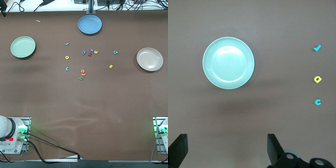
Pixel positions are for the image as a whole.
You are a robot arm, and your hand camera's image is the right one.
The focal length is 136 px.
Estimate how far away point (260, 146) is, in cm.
61.4
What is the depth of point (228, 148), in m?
0.62
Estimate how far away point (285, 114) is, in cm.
57.9
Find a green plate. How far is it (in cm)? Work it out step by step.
Location: (228, 62)
Edges: (202, 63), (254, 63)
Size in the image = 254 − 202 = 52 px
Physical size ≈ 20.0 cm
Distance from the camera = focal length × physical size ÷ size in the image = 136 × 20.0 ÷ 52 = 52.3 cm
